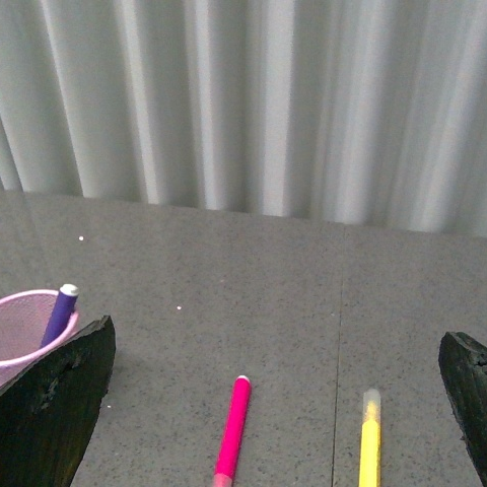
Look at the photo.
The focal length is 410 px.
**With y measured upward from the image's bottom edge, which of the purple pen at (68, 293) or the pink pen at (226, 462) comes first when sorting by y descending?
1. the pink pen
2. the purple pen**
2.

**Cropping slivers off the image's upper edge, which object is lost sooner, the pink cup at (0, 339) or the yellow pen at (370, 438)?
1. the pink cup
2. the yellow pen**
1.

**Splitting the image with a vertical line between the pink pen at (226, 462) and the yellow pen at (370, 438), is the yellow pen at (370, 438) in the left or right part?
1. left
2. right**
2.

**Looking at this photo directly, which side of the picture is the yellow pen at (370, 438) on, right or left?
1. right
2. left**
1.

